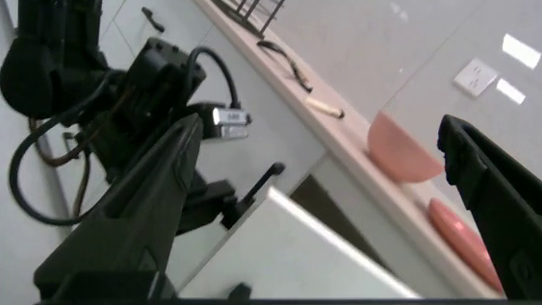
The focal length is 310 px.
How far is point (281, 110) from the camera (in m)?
0.530
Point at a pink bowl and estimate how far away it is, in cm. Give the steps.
Pixel: (400, 156)
Endpoints: (370, 129), (425, 180)
Size in pixels = sqrt((425 - 370)^2 + (180 - 129)^2) = 75 px
Physical size: about 11.8 cm
Depth = focal length * physical size / size in pixels = 310 * 11.8 / 75 = 48.8 cm
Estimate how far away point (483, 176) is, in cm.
9.3
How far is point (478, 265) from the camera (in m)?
0.384
